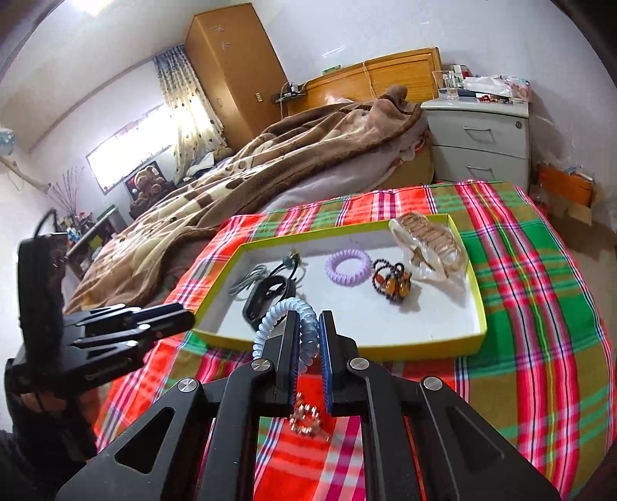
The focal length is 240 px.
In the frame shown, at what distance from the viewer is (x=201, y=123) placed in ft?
6.927

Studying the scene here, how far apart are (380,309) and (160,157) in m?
2.663

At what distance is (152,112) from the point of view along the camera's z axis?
1.795 m

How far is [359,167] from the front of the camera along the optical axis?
0.634 metres

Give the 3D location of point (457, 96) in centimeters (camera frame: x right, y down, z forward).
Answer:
(53.2, -57.3, 56.2)

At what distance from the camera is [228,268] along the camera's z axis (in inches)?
12.19

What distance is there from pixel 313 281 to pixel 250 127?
6.447 ft

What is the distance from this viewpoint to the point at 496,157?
54.2cm

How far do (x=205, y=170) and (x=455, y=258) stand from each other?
8.013 ft

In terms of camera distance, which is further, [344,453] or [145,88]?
[145,88]

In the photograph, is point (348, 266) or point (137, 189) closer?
point (348, 266)

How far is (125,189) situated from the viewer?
1.919 m

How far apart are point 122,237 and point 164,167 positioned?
3.887 feet

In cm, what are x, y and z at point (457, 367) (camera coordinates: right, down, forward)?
(11.3, 8.1, 13.8)

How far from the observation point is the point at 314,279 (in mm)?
270

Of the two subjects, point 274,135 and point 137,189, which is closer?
point 274,135

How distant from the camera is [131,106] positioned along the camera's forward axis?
1.613m

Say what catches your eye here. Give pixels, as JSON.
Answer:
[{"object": "pale bangle", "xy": [428, 247]}]
